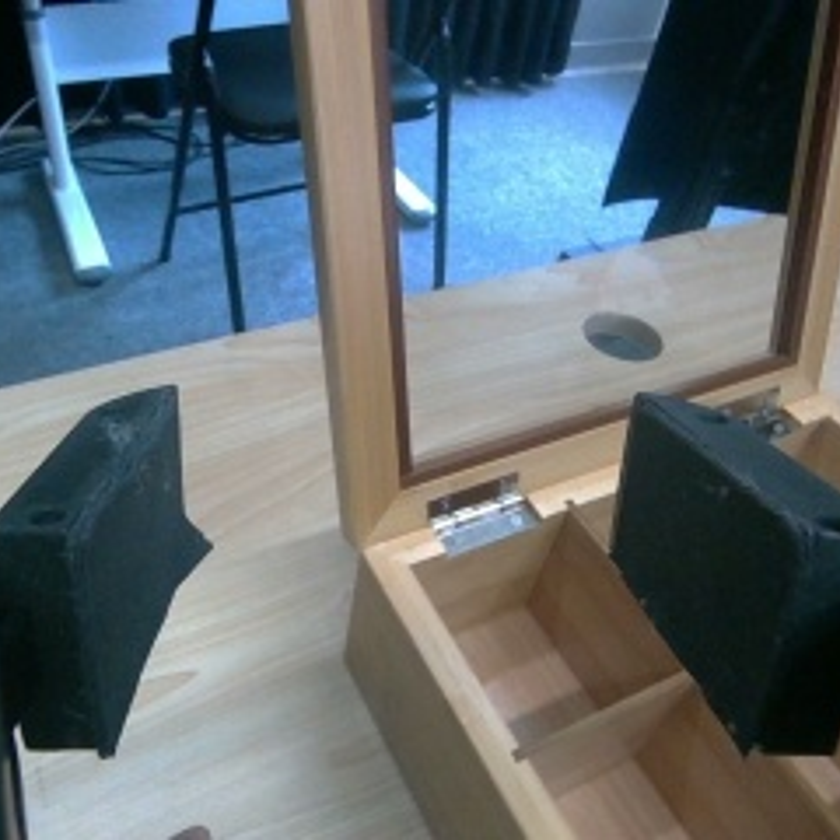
Query: Estimate the width of the metal hinge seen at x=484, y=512: is it below 3 centimeters? (Y/N)
Result: Y
Query: To get the metal hinge to the box seen at x=558, y=740, which way does it have to go in the frame: down or up?
Result: down
Query: in the photo, does the lid have to go down or up to get to the box seen at x=558, y=740?
Result: down
